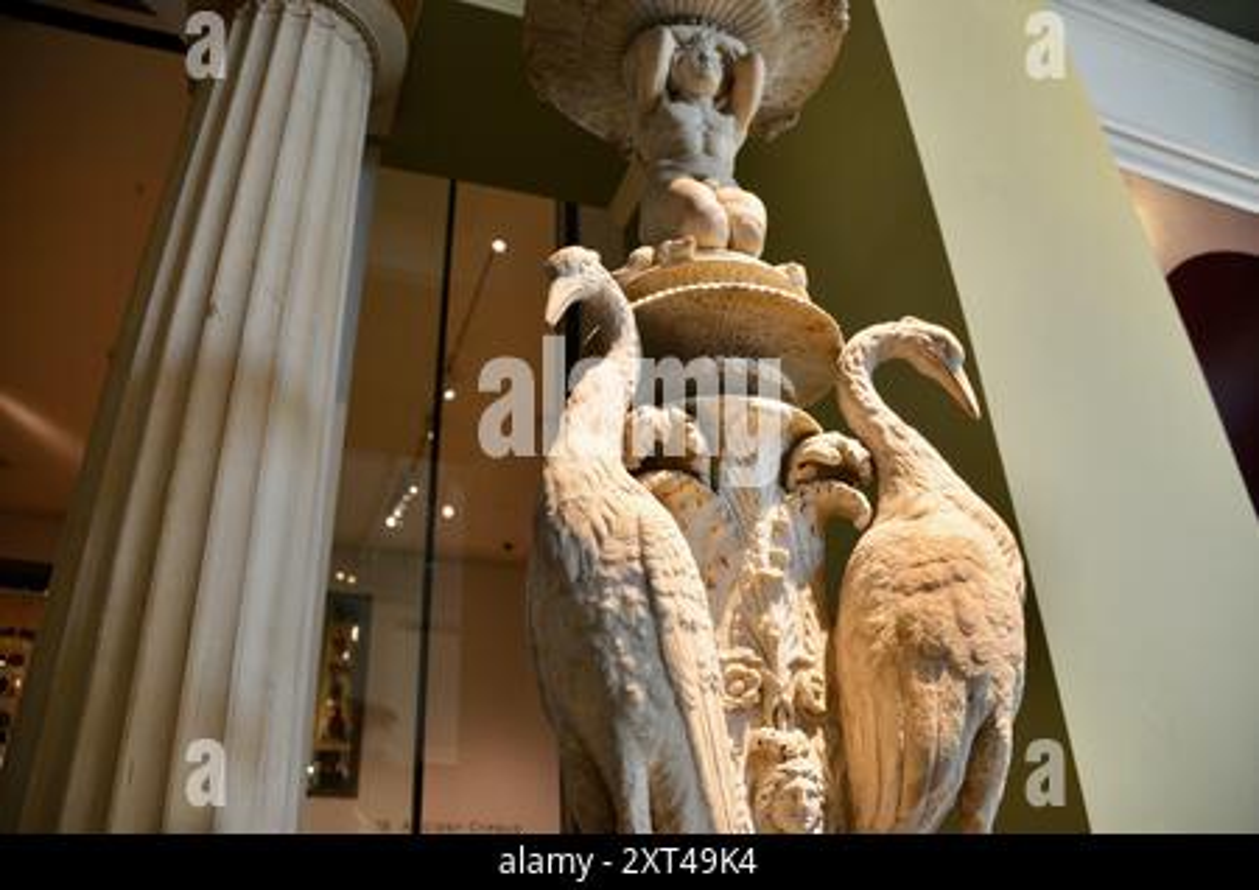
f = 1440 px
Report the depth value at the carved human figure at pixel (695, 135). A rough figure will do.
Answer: 2.3 m
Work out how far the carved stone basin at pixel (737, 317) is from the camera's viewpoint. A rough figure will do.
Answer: 2.0 m
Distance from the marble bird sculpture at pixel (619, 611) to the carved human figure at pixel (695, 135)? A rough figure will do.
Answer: 0.9 m
